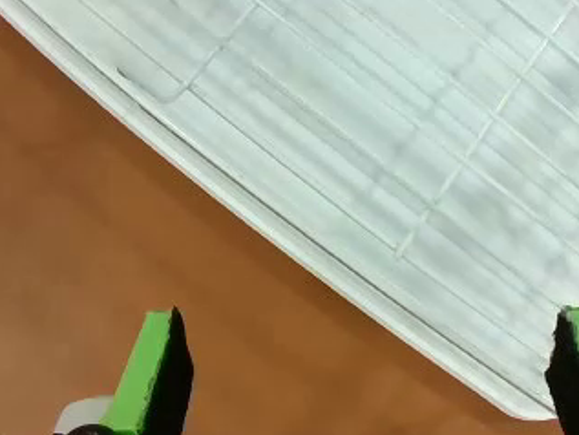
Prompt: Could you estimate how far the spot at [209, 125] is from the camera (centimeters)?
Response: about 30.4 cm

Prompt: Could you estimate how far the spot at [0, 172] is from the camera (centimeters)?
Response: about 31.0 cm

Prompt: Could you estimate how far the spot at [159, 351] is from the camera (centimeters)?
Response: about 14.5 cm

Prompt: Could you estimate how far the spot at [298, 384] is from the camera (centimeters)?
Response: about 31.0 cm

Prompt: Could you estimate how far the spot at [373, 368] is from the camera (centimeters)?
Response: about 31.2 cm

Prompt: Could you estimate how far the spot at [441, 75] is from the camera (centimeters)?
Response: about 30.6 cm

